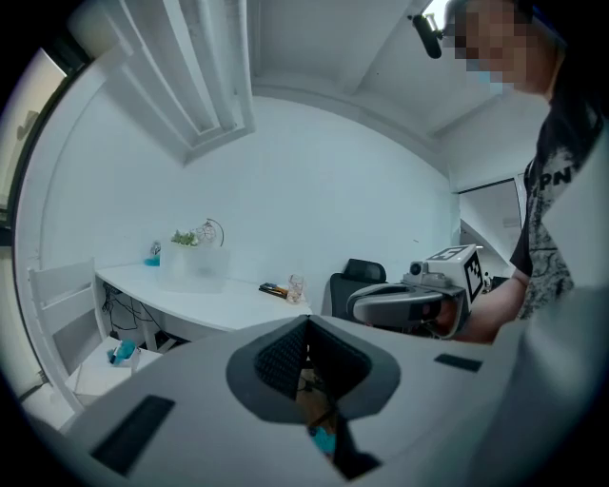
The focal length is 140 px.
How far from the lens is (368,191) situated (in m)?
1.201

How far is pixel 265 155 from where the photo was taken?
3.426 ft

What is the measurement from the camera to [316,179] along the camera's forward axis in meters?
1.115

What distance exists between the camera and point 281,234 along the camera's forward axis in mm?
1069

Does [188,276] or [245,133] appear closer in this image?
[188,276]

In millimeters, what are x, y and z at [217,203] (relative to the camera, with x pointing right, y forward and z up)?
(-672, 984, 314)

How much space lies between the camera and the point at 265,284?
3.164ft

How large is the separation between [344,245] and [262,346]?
1151 millimetres

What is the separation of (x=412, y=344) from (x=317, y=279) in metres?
1.090

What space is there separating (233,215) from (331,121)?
4.199ft

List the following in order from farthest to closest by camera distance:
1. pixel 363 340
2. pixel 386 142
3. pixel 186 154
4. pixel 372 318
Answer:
1. pixel 386 142
2. pixel 186 154
3. pixel 372 318
4. pixel 363 340

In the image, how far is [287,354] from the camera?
0.247 ft

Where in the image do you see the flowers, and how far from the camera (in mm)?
[183,238], 667 mm

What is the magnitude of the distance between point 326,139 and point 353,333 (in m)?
1.472

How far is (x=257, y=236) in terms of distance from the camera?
103.8cm

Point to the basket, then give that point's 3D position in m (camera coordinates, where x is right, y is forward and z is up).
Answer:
(195, 260), at (-0.677, 0.762, -0.102)

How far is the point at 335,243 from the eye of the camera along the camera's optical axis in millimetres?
1142

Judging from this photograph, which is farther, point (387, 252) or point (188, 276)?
point (387, 252)

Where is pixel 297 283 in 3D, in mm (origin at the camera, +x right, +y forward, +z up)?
(-44, 818, -235)
